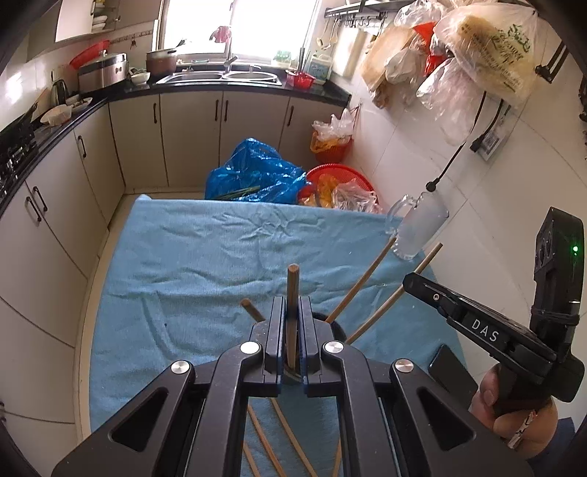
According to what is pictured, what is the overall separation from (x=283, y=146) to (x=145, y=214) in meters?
1.089

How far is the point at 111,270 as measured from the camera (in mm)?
304

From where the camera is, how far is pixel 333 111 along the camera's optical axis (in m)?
1.149

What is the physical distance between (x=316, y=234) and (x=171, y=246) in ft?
0.957

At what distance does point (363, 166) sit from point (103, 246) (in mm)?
1569

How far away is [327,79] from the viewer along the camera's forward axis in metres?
1.302

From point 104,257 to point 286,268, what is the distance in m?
1.271

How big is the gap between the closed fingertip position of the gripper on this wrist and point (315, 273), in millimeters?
282

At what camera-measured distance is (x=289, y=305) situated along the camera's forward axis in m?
0.117

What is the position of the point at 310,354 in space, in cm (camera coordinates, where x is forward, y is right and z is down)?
(7.6, 0.7, 4.1)

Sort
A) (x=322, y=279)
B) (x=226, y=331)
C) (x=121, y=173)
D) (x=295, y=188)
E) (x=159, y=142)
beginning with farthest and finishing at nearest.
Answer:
(x=121, y=173) → (x=159, y=142) → (x=295, y=188) → (x=322, y=279) → (x=226, y=331)

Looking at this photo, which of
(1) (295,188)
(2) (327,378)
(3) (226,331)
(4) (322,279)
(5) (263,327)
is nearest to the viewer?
(2) (327,378)

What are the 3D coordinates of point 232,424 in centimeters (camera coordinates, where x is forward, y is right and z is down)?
(4.4, -1.6, 4.8)

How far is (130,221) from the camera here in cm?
37.6

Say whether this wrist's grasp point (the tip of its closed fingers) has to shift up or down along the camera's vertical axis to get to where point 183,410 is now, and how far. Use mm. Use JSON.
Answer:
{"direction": "down", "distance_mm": 17}

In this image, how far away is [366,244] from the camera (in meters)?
0.490

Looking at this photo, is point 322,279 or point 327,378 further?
point 322,279

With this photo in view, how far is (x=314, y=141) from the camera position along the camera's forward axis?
1.087m

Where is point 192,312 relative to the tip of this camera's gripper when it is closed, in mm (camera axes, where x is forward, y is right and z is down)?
(179, -151, 68)

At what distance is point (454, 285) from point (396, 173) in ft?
1.588

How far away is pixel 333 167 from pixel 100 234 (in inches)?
53.28

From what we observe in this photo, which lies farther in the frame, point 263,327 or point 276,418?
point 276,418

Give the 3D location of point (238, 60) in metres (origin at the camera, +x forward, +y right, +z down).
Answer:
(1.224, -0.395, -1.367)

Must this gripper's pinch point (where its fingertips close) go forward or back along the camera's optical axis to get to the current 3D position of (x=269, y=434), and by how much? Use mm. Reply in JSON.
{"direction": "forward", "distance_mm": 92}

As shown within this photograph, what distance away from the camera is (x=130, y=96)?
0.809 m

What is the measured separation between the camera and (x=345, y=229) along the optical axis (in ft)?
1.654
